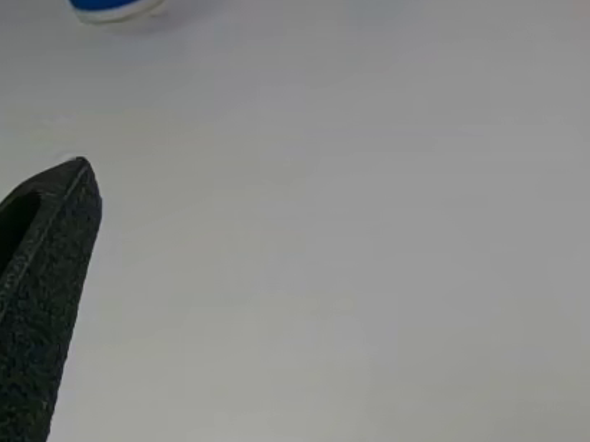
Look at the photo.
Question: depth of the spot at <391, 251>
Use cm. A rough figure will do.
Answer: about 36 cm

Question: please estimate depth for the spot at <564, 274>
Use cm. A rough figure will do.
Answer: about 33 cm

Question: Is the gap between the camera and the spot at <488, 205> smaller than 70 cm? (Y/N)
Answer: Y

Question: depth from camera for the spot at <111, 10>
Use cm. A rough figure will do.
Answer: about 58 cm

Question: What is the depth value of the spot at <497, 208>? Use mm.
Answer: about 360 mm

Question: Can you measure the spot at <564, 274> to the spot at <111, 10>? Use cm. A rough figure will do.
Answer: about 36 cm

